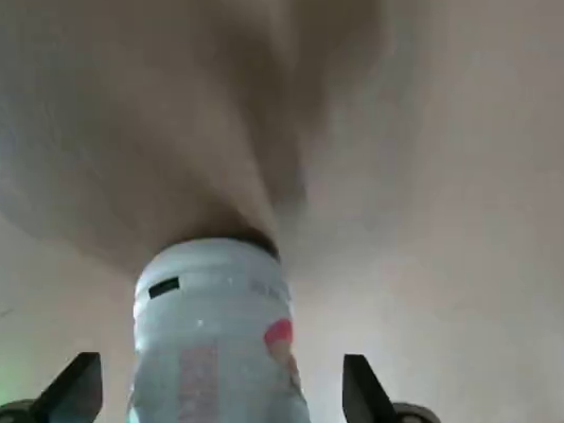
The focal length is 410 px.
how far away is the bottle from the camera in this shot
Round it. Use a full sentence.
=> The distance from the camera to the bottle is 13 cm.
